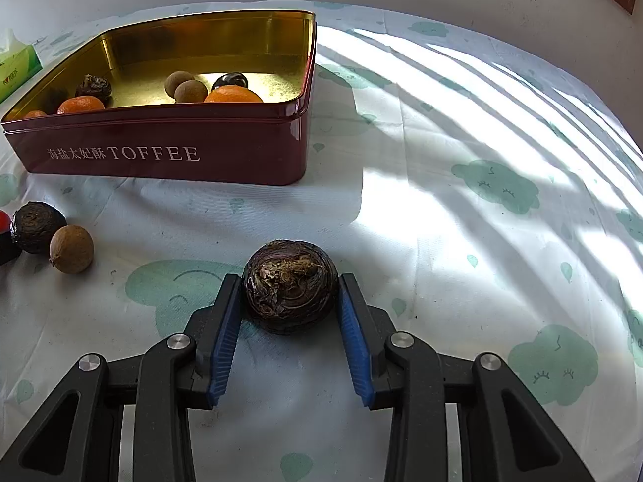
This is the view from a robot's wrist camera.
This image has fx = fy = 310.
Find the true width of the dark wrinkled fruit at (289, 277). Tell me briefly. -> About 0.035 meters.
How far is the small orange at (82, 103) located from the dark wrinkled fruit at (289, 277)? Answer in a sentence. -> It comes to 0.200 meters.
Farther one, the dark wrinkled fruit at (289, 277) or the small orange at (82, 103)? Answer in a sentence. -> The small orange is further away.
